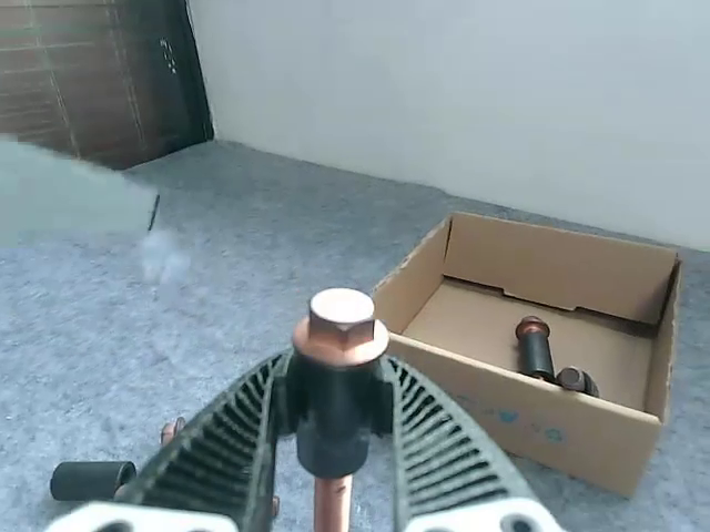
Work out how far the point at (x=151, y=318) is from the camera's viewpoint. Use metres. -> It's about 0.373 m away.
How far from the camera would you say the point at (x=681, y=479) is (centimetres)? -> Approximately 23.5 cm.
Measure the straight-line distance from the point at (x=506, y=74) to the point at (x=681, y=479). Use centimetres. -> ~35.1 cm
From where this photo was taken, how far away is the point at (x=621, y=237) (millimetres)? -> 440 mm, roughly.
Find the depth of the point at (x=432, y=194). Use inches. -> It's about 21.2 in away.
